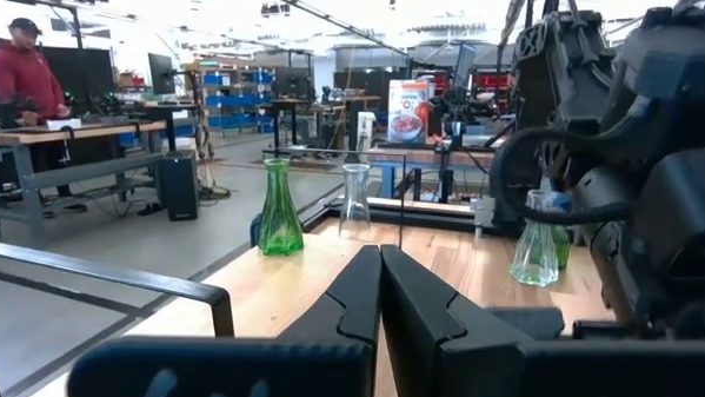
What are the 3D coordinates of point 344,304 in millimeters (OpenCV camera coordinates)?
(-1, 19, 69)

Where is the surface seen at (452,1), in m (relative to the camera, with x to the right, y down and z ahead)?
(1.214, -2.387, 4.602)

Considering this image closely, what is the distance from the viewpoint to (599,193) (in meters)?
0.21

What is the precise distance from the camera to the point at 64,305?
6.829ft

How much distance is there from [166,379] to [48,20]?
5500 mm

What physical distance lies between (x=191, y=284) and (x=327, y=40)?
206.49 inches

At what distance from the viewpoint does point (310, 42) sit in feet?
16.38

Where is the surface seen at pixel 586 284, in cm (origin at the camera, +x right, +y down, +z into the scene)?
(33.5, 12.3, 54.5)

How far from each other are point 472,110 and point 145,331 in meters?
2.15

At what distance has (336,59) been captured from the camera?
5.03 meters

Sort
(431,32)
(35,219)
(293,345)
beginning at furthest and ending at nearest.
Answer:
(431,32), (35,219), (293,345)

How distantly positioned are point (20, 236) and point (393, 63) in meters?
4.32

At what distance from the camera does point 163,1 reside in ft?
15.54

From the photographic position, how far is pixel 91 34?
176.54 inches

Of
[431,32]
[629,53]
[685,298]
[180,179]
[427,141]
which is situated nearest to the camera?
[685,298]

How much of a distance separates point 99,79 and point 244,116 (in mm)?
1952

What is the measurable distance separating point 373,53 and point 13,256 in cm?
517.5

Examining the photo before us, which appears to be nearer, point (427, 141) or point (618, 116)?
point (618, 116)

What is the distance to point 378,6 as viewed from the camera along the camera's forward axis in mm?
4735

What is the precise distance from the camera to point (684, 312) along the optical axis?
0.15m

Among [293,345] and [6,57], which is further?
[6,57]

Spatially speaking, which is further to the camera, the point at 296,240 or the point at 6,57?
the point at 6,57

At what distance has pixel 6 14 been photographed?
340.9cm
